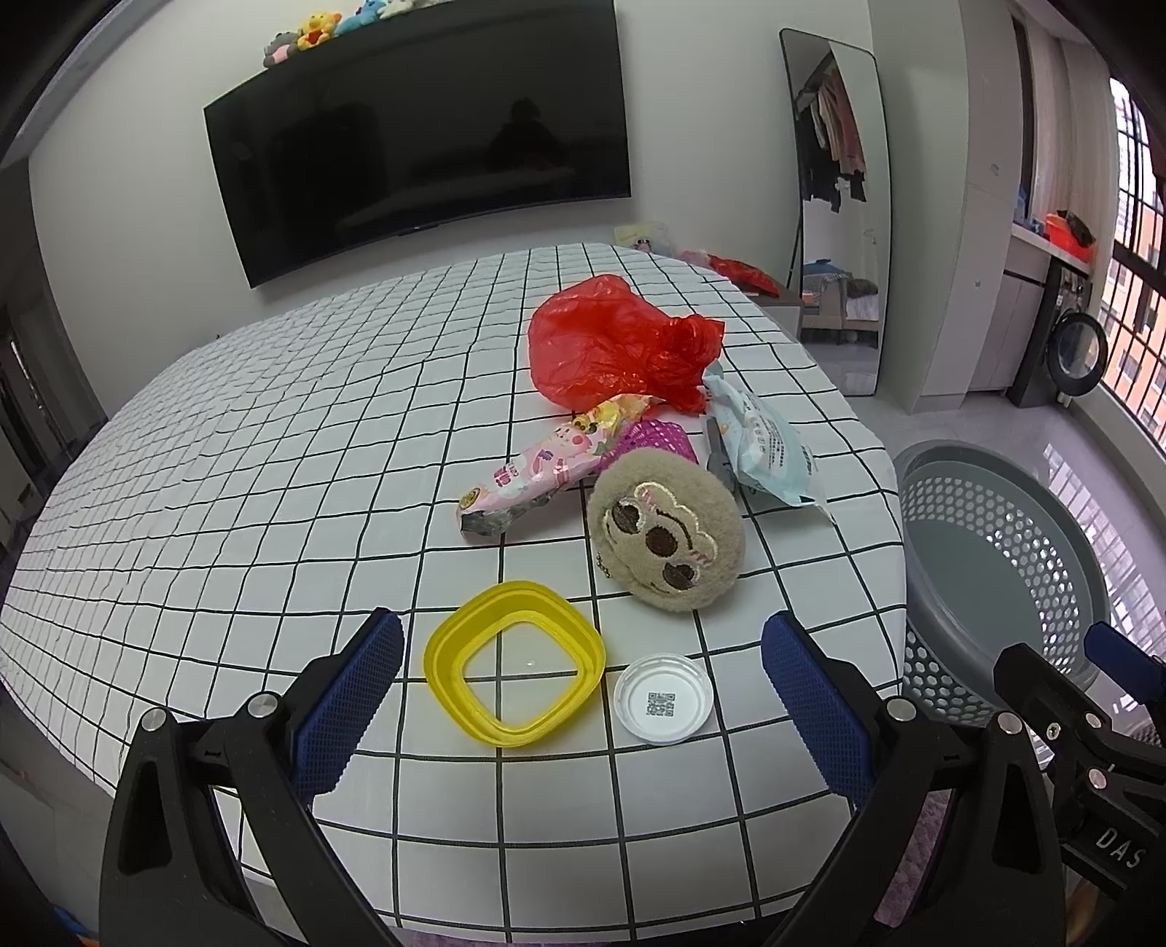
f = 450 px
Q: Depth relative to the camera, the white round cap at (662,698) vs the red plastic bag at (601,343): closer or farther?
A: closer
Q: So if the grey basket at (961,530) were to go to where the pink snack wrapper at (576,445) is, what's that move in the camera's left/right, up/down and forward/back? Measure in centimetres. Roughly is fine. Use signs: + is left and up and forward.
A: +40, +7, -11
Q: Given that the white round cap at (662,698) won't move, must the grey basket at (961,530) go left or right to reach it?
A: left
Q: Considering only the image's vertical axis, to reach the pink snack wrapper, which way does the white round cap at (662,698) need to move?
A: up
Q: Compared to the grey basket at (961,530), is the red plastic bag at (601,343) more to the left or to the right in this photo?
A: left
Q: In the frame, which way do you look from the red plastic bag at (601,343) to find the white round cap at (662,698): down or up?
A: down
